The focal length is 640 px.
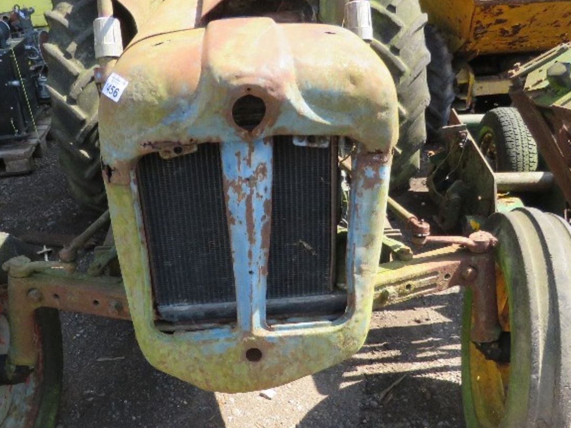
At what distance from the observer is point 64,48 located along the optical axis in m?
3.72

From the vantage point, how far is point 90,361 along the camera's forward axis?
10.7 ft

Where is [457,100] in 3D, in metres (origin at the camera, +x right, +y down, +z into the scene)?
(1.59, -1.06, 6.25)

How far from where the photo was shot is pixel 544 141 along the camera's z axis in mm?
3616

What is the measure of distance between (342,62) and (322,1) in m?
1.41

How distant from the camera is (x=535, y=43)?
5.80m

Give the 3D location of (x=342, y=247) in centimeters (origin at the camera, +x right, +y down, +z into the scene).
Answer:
(20, 12, 232)

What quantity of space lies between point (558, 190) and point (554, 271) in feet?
5.93

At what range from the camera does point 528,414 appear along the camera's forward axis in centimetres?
217

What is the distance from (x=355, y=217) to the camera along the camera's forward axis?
2.09 meters

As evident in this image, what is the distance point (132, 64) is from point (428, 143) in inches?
168

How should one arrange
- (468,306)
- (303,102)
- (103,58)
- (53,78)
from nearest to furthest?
(303,102)
(103,58)
(468,306)
(53,78)

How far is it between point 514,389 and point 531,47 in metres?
4.39

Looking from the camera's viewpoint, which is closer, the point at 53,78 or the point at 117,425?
the point at 117,425

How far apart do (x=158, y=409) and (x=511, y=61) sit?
4842 millimetres

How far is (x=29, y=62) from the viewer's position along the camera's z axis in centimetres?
592

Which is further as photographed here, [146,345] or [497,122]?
[497,122]

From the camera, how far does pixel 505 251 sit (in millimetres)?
2418

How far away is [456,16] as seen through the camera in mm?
5551

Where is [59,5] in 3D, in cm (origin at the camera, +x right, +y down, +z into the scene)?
(-139, -127, 391)

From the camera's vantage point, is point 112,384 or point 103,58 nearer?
point 103,58

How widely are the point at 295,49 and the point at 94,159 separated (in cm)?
204

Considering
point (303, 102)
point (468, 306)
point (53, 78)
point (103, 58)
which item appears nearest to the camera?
point (303, 102)
